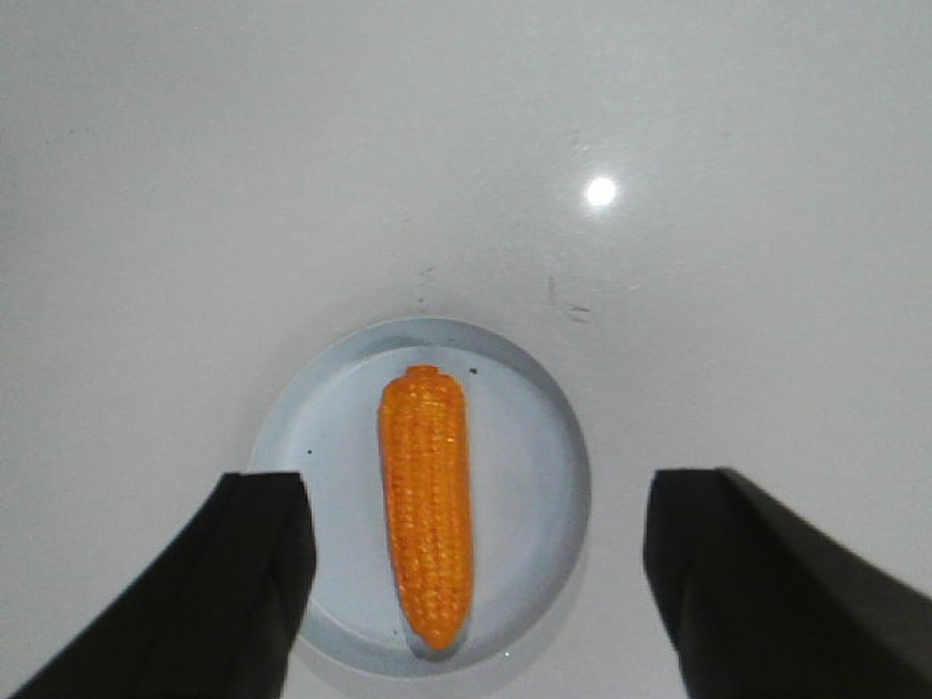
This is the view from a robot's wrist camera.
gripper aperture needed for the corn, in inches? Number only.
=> 1.6
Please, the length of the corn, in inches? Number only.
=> 5.3
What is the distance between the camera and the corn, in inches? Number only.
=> 13.8
